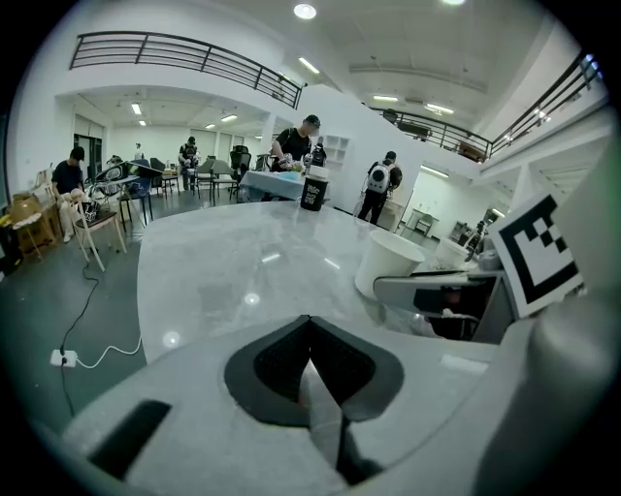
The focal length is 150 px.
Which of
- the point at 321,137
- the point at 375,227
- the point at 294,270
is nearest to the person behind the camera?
the point at 294,270

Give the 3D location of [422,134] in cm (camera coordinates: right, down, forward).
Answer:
(361.5, -356.3, 336.8)

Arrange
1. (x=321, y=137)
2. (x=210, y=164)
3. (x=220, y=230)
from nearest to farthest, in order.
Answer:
1. (x=220, y=230)
2. (x=210, y=164)
3. (x=321, y=137)

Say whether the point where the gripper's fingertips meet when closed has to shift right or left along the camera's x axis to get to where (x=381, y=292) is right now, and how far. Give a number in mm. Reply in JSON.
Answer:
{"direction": "right", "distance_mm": 70}

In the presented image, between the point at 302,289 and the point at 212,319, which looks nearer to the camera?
the point at 212,319

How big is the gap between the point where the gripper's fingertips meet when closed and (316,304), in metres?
0.061

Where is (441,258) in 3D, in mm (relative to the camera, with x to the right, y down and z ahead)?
(291, 31, 263)

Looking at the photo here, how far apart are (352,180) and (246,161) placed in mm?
2589

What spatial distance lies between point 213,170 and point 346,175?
2.953 meters

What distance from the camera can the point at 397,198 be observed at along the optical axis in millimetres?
3035

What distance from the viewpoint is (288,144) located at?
157.0 centimetres

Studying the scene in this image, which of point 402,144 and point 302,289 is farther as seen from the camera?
point 402,144

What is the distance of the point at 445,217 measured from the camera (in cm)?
407.4

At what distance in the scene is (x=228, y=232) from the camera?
0.853 feet

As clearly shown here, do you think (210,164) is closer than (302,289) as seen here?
No

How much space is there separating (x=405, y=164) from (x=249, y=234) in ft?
12.566

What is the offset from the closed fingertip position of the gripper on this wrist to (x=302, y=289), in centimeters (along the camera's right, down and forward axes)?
(-1.9, 0.5, 7.5)

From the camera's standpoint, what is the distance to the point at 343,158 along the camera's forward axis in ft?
10.604

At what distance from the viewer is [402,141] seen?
264.1cm

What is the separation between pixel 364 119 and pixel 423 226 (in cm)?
403.4

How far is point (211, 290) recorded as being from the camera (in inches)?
5.70

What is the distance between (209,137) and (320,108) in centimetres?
465.8

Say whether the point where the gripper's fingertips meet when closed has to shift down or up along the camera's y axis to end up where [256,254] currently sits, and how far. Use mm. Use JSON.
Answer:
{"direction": "up", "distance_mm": 37}

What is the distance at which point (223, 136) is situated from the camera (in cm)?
470.5

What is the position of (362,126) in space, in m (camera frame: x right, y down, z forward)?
(1.266, -2.883, 2.905)

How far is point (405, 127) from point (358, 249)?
5.927m

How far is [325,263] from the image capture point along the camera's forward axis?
25.1 cm
